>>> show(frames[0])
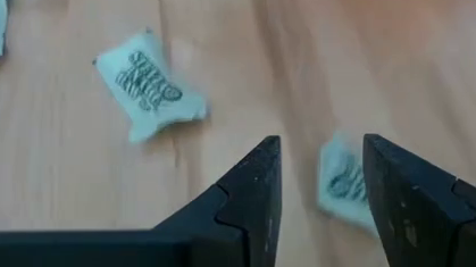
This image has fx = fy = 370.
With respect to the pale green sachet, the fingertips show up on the right side of the frame.
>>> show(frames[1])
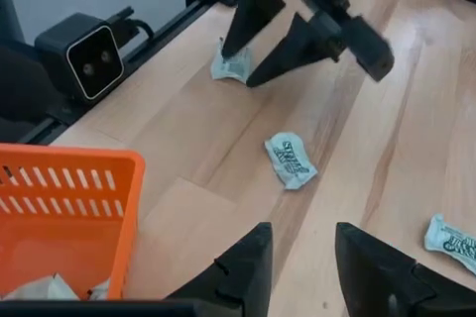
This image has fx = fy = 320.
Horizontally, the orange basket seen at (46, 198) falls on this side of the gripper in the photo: left
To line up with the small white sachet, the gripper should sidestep right.
